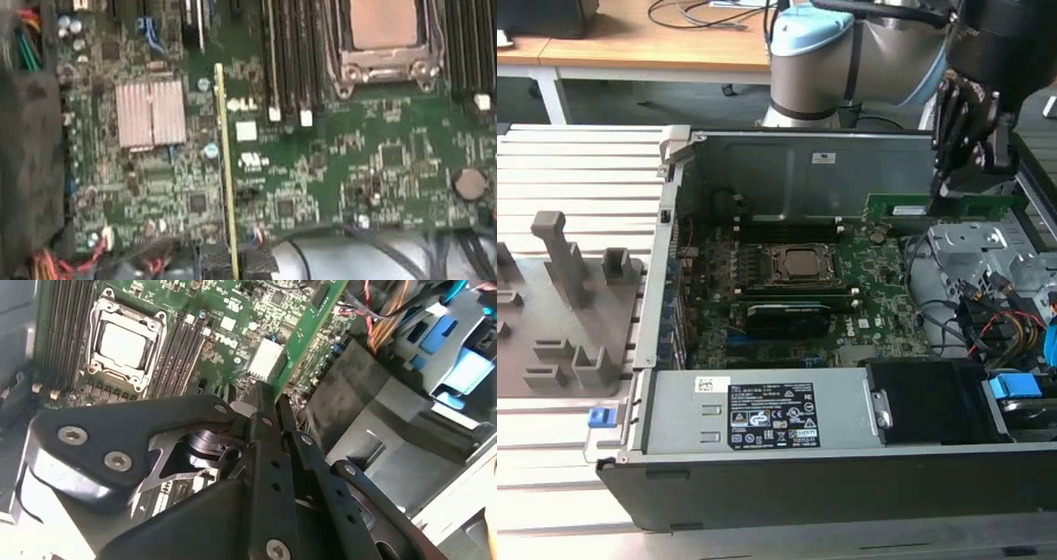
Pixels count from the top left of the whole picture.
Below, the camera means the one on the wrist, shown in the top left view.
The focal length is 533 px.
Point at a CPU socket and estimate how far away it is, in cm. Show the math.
Pixel: (382, 20)
Opposite edges: (328, 22), (437, 15)
Size in pixels = √((437 - 328)² + (22 - 15)²) = 109 px
True size ≈ 7.4 cm
Depth = focal length × true size / size in pixels = 533 × 7.4 / 109 = 36.2 cm
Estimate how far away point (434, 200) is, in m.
0.355
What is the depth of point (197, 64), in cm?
35.9
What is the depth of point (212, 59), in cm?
35.9
